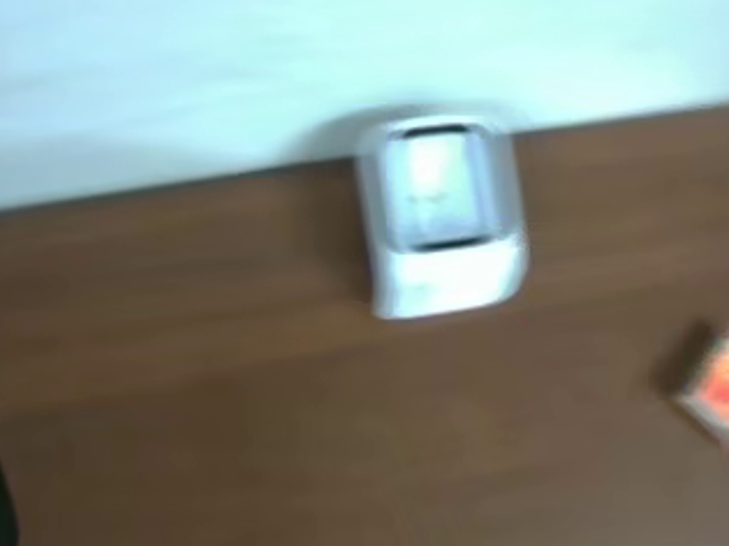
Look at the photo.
Q: What distance separates pixel (281, 239) from the camera?
(A) 0.569 m (B) 0.264 m (C) 1.226 m
A: A
Q: Measure how far pixel (672, 102) and pixel (281, 239) are from each other.
(A) 0.735 m (B) 0.368 m
A: B
Q: In this picture, how far from the camera is pixel (505, 304)?
(A) 0.563 m (B) 1.174 m
A: A
Q: Guess how far pixel (672, 102) is from the lens.
(A) 2.232 m (B) 0.650 m (C) 1.205 m
A: B
Q: Distance of pixel (170, 253) from the lens?
(A) 0.558 m (B) 0.339 m (C) 0.918 m (D) 0.206 m
A: A
Q: How far would I have to move to get from pixel (170, 253) to pixel (521, 419) in a straight line?
(A) 0.394 m (B) 0.142 m (C) 0.199 m (D) 0.280 m
A: D
Q: Please tell me the depth of pixel (116, 260) as seen from the camera.
(A) 0.552 m (B) 0.301 m
A: A
